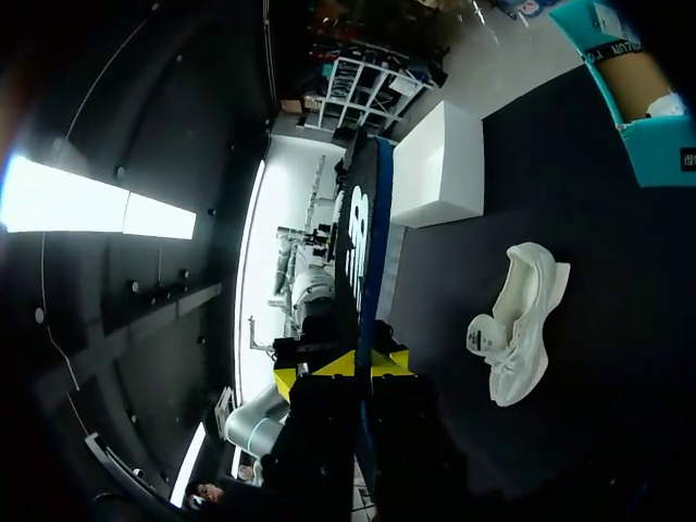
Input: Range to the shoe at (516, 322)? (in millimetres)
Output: 258 millimetres
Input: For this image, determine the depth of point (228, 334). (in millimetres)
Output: 4437 millimetres
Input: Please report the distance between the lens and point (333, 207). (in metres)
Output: 4.26 metres
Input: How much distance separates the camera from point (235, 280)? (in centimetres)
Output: 438 centimetres
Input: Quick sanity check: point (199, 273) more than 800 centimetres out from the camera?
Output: no
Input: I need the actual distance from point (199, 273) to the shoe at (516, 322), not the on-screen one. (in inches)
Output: 200 inches
